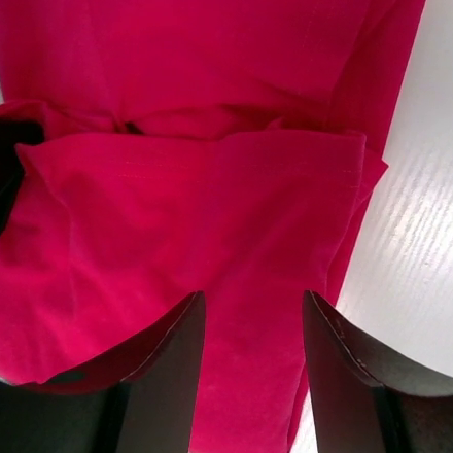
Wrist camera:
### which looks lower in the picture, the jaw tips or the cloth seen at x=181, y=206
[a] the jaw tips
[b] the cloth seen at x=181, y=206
[a]

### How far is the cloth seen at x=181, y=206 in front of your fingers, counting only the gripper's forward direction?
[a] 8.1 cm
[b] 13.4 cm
[a]

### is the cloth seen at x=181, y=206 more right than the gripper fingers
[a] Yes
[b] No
[b]

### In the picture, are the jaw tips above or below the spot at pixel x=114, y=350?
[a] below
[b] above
[b]

